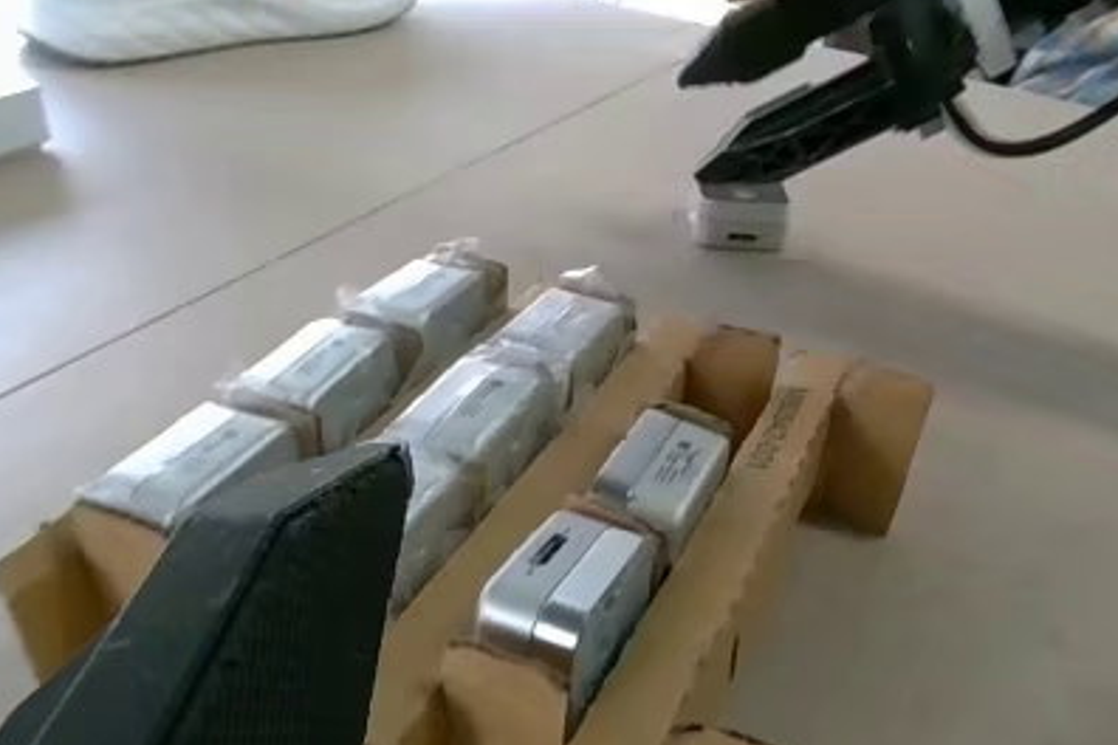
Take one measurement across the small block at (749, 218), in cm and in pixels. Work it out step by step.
Actual span: about 4.0 cm
Edge pixels: (690, 218), (786, 218)
Span in the image = 786 - 690 = 96 px
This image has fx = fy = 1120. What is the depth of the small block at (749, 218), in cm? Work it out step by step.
Depth = focal length * actual span / span in the image = 1120 * 4.0 / 96 = 46.7 cm
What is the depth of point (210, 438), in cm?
24.8
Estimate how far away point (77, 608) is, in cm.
23.5
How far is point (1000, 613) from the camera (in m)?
0.293
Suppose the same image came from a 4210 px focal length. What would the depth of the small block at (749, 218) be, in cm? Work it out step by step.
Depth = focal length * actual span / span in the image = 4210 * 4.0 / 96 = 175.4 cm
